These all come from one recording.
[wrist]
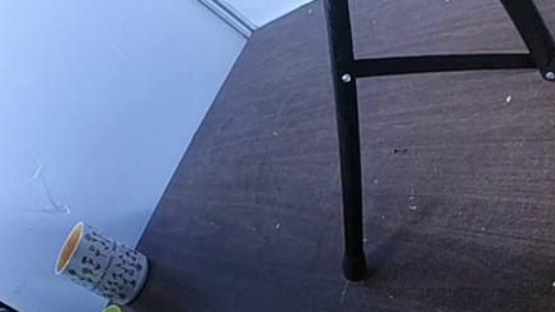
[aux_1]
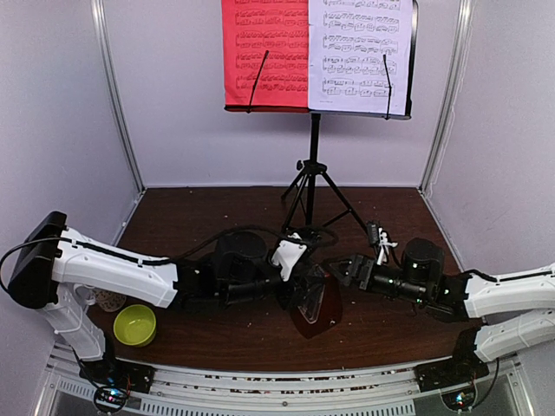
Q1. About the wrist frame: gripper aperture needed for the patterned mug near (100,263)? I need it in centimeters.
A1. around 8.1 cm

